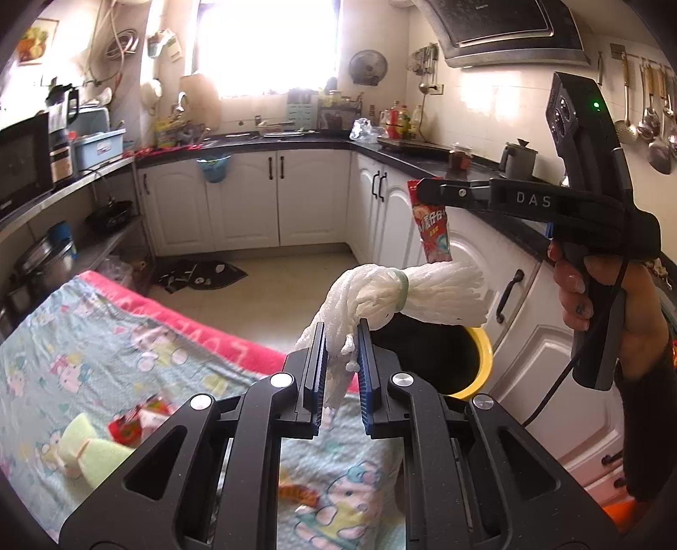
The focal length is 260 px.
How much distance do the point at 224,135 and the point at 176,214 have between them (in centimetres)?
68.8

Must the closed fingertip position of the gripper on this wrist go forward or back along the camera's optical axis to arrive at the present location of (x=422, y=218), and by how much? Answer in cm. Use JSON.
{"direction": "forward", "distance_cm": 5.8}

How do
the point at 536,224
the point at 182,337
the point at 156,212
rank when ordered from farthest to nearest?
the point at 156,212 → the point at 536,224 → the point at 182,337

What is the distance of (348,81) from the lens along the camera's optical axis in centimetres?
155.7

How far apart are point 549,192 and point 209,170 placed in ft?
4.462

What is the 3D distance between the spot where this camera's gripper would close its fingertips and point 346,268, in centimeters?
145.2

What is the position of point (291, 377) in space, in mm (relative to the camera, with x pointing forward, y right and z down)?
(78, -15, 35)

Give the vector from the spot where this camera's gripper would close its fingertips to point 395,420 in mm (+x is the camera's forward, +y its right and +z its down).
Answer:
(-67, 17, 8)

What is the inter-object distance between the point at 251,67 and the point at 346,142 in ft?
3.392

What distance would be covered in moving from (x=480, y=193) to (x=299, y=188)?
1.361 m

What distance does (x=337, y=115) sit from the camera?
5.274 feet

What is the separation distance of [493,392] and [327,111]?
6.034ft

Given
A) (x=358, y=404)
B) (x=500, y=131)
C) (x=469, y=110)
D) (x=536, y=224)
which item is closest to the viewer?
(x=358, y=404)

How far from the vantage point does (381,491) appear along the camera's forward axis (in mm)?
200

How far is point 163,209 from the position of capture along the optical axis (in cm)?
125.1

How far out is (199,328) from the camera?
1.215ft

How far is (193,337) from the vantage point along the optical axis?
0.349m

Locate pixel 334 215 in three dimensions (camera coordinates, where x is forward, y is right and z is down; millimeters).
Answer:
(1546, -19, -321)

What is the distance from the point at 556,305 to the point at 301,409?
45.2cm

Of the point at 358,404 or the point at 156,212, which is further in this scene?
the point at 156,212

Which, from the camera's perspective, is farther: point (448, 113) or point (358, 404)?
point (448, 113)

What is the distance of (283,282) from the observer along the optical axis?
1431mm

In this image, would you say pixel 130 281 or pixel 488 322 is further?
pixel 130 281

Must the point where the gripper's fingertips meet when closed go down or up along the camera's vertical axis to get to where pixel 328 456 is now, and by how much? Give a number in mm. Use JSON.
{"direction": "down", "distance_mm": 165}

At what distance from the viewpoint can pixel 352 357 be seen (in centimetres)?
11.1

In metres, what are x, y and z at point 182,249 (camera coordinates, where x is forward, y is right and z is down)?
(1.423, -0.976, -0.121)

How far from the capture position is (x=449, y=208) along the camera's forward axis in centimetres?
60.8
